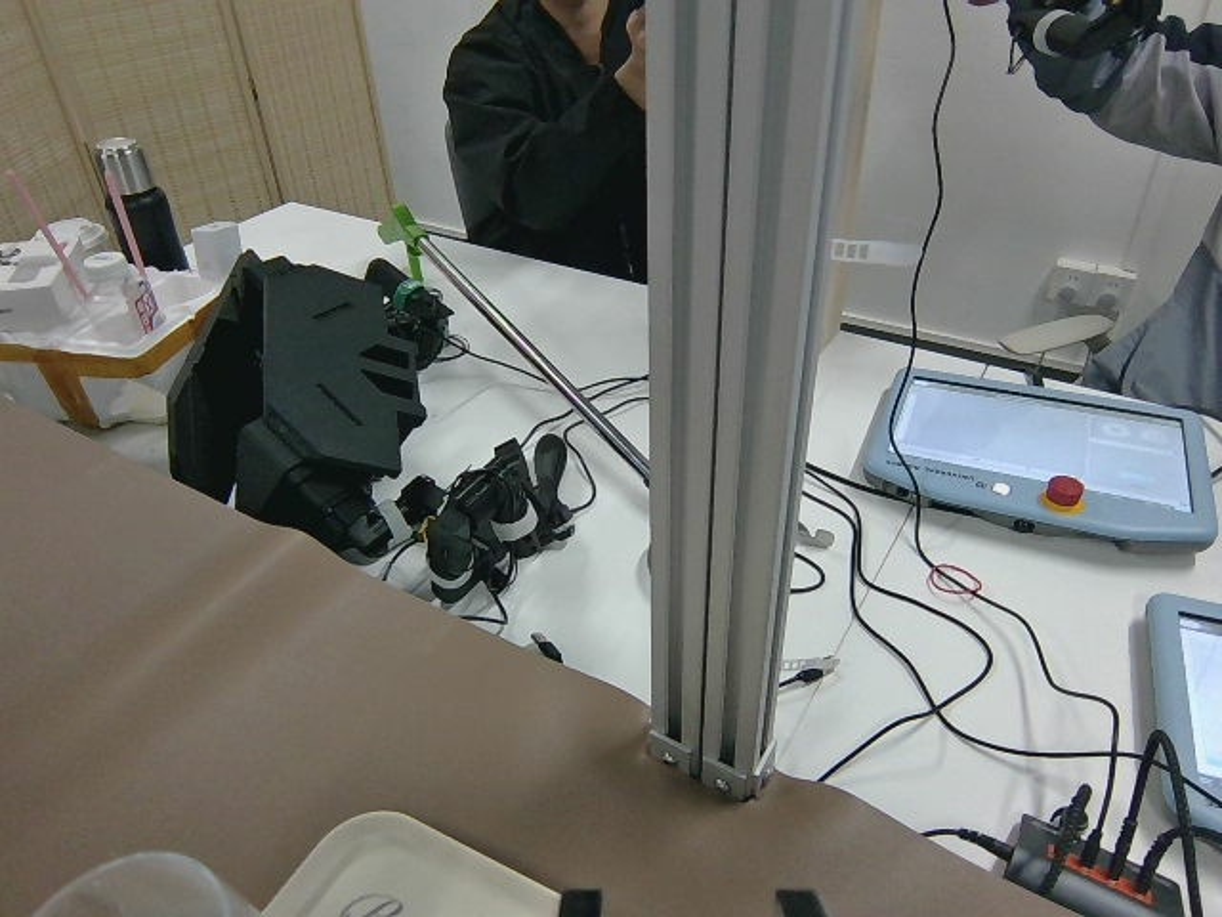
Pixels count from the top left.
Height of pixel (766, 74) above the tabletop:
37.1 cm
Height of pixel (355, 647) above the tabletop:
0.0 cm
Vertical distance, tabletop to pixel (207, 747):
0.0 cm
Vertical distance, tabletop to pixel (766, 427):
24.2 cm
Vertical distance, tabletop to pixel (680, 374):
25.5 cm
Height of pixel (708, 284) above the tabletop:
29.8 cm
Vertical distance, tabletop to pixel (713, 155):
34.4 cm
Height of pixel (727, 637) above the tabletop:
11.6 cm
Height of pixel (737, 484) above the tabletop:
21.1 cm
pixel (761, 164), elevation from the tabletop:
34.3 cm
